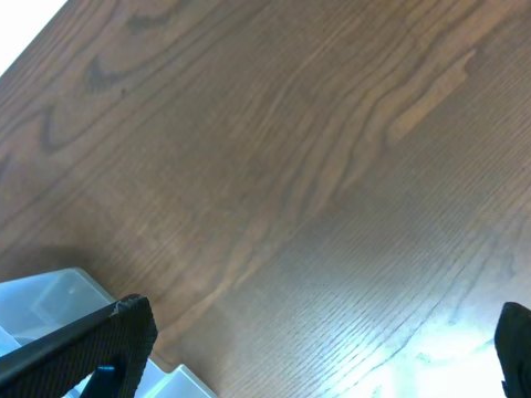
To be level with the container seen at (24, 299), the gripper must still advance 18 centimetres.
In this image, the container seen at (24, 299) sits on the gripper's left.
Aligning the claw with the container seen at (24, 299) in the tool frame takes 26 centimetres to the left and 14 centimetres down.
